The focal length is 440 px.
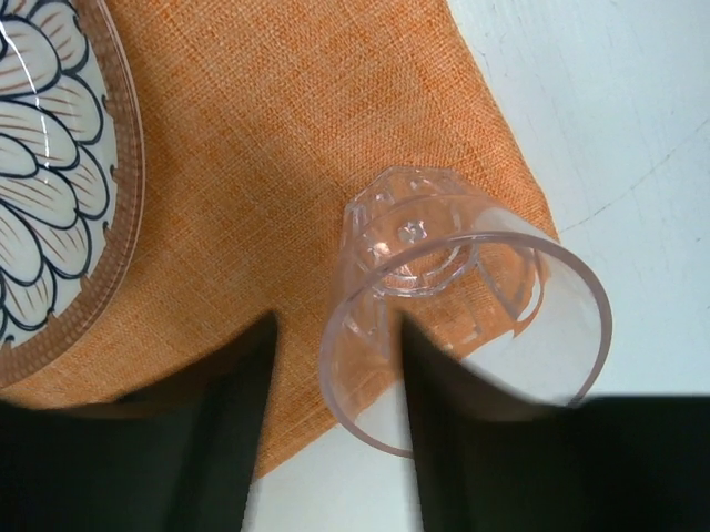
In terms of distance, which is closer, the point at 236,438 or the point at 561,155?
the point at 236,438

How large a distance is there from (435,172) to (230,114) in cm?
8.5

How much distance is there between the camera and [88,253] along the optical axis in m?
0.155

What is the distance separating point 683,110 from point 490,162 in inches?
4.31

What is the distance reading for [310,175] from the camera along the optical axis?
0.181m

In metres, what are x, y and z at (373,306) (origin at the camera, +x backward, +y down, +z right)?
(-0.210, 0.016, 0.009)

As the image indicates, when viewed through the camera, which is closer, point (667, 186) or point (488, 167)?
point (488, 167)

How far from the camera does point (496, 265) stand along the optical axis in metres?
0.201

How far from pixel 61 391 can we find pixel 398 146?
19.1cm

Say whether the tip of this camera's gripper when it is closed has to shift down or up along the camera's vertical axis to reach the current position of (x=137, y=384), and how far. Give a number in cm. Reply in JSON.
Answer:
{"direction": "down", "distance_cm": 3.7}

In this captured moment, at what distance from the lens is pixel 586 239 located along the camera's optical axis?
0.233 metres

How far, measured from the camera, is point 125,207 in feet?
0.470

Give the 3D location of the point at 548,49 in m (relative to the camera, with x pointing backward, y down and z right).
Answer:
(-0.184, -0.095, 0.082)

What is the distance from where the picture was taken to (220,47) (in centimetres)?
15.3

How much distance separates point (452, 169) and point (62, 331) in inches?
6.52

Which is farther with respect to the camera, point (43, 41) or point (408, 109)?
point (408, 109)

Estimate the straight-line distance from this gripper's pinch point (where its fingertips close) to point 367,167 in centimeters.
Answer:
7.0

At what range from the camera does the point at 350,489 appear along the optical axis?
11.27 inches

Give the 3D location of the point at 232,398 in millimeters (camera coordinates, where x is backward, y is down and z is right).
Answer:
(-105, 30, -30)

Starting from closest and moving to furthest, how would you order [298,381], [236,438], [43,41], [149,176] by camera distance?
[236,438] → [43,41] → [149,176] → [298,381]

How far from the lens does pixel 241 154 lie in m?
0.172

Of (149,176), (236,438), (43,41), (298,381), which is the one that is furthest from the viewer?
(298,381)

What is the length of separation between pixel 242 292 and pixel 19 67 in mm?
112

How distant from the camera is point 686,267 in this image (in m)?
0.257

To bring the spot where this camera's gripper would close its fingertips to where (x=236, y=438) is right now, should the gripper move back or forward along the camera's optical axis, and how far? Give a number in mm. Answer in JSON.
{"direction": "back", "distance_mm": 39}

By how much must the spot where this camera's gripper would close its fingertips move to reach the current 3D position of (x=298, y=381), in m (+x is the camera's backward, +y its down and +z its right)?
(-0.076, 0.040, -0.023)

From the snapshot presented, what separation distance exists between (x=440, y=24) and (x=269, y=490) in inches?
10.62
